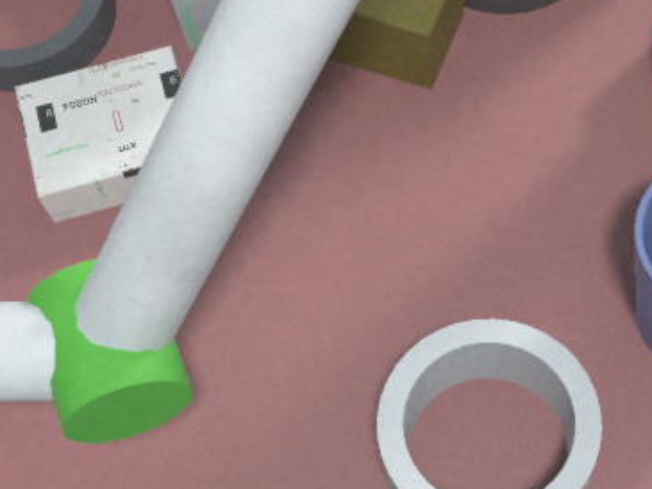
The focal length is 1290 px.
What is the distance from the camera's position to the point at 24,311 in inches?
21.15

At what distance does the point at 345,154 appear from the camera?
0.682 m

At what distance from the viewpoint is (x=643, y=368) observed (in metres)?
0.614

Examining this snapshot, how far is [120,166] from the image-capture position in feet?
2.157

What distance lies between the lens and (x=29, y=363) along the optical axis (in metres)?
0.528

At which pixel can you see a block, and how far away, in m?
[406,16], 0.654 m

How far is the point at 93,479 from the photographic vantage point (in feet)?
2.031

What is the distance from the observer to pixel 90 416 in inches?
20.66

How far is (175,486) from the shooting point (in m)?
0.613
